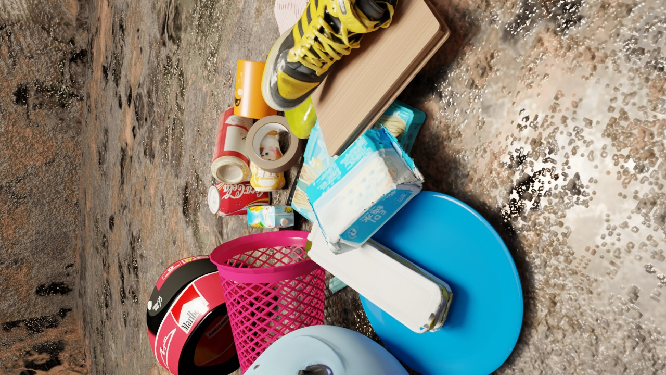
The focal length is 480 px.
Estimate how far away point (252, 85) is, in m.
0.836
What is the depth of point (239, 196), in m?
0.873
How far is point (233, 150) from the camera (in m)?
0.869
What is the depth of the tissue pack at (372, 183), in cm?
56.7
